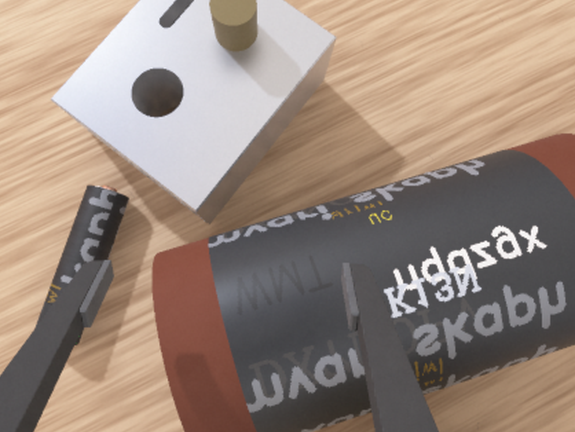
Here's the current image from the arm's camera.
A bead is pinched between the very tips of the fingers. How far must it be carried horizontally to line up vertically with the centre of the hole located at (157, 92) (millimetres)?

57

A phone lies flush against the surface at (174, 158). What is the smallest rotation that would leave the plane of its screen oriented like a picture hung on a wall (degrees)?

90

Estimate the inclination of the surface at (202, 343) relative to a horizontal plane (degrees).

6

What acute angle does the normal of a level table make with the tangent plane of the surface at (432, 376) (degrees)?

43

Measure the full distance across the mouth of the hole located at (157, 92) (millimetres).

15

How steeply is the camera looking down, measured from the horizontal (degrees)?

83

